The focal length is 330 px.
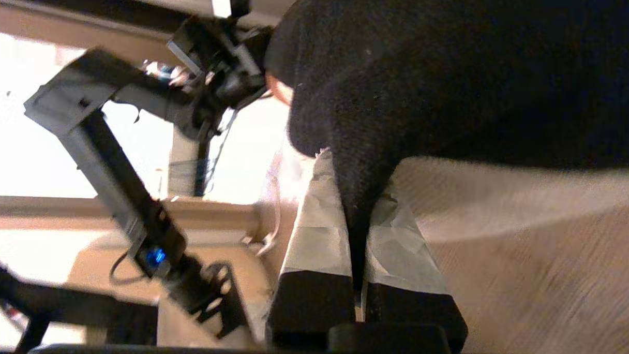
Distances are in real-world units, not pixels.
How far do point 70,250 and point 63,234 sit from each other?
0.068 metres

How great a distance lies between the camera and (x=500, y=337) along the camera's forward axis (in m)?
0.523

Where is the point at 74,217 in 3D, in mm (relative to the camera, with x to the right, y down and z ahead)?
(-916, 153, 1268)

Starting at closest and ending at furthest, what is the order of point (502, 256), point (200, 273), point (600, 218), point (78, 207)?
point (600, 218), point (502, 256), point (200, 273), point (78, 207)

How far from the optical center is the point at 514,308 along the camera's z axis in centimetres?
50.6

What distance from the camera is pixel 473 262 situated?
22.76 inches

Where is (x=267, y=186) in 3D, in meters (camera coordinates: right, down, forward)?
(-0.218, 0.045, 1.577)

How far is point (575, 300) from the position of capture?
43.3 cm

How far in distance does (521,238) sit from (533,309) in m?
0.103

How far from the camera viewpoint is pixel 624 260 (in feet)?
1.287

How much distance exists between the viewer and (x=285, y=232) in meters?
1.336

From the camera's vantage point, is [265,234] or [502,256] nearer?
[502,256]

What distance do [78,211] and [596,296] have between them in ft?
4.976

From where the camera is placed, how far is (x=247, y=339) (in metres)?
0.554

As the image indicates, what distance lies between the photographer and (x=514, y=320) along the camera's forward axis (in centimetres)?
50.3

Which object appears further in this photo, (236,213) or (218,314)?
(236,213)

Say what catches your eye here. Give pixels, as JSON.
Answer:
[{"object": "black arm segment", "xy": [114, 178]}]

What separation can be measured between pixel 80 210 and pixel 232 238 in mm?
605
